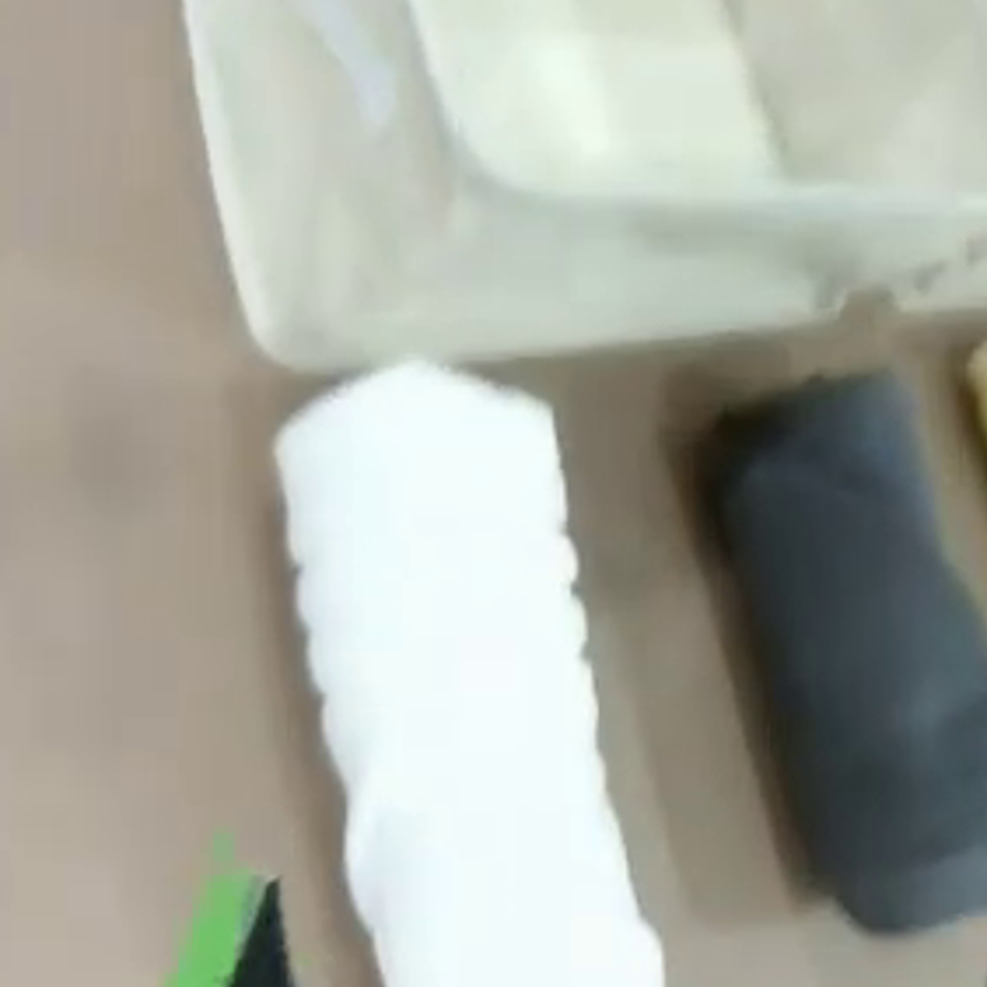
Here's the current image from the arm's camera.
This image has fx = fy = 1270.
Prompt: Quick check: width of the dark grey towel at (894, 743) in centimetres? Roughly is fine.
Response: 8 cm

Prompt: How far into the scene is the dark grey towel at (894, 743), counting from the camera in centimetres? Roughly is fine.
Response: 44 cm

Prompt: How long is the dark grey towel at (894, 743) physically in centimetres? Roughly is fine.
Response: 20 cm

